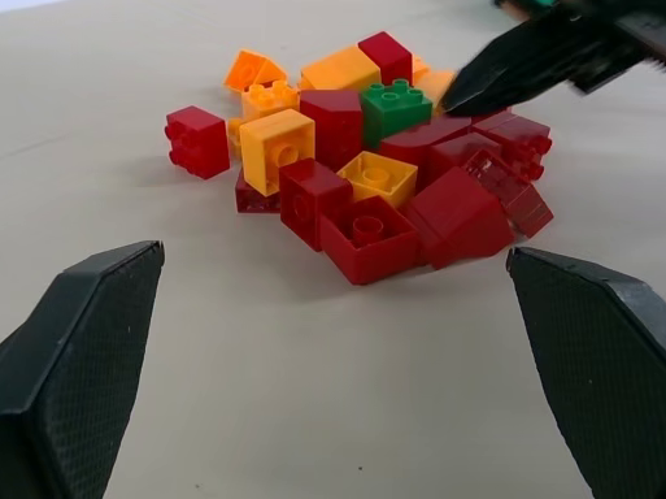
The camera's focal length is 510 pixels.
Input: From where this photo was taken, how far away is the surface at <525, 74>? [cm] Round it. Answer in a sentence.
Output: From the lens, the surface at <525, 74> is about 24 centimeters away.
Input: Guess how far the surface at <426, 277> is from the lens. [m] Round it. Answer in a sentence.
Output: In camera coordinates, the surface at <426, 277> has a depth of 0.22 meters.
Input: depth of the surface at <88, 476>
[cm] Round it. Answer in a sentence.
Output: In camera coordinates, the surface at <88, 476> has a depth of 7 centimeters.
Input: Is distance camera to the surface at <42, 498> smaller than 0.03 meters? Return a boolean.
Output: false
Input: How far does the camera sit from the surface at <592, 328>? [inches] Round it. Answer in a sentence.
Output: The camera is separated from the surface at <592, 328> by 3 inches.
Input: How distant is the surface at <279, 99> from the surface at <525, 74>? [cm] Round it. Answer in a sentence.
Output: Taking depth into account, the surface at <525, 74> and the surface at <279, 99> are 13 centimeters apart.
